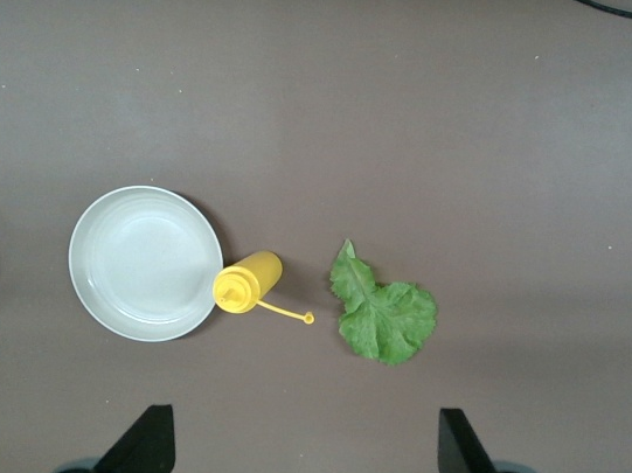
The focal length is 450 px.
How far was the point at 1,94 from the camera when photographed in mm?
596

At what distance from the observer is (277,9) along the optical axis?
552 mm

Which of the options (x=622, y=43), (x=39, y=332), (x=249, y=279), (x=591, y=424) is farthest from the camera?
(x=39, y=332)

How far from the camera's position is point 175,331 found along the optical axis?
1.920 feet

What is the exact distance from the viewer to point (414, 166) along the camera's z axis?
21.86 inches

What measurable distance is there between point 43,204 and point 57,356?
0.207m

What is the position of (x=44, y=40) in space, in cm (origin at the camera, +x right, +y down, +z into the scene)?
(-33.4, -24.2, 58.3)

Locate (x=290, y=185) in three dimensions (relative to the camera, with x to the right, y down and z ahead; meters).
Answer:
(-0.031, -0.064, 0.573)

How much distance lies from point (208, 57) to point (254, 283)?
0.981 feet

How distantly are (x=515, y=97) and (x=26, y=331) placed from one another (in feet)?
2.317

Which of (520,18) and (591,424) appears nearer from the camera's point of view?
(520,18)

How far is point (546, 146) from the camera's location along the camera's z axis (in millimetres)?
537

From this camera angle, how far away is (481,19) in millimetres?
530

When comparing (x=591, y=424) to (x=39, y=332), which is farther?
(x=39, y=332)

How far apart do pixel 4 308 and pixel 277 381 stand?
1.260 feet

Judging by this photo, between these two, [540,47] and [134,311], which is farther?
[134,311]

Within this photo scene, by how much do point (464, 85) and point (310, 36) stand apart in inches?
7.65

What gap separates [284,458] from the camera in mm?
613

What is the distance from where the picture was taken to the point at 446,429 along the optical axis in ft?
0.430

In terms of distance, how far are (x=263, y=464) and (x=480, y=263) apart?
40.2 centimetres

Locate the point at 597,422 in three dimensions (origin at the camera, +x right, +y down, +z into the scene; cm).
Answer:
(37.3, 24.6, 56.6)

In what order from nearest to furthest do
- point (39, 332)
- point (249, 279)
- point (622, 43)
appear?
point (249, 279), point (622, 43), point (39, 332)

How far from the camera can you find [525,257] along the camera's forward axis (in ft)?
1.816
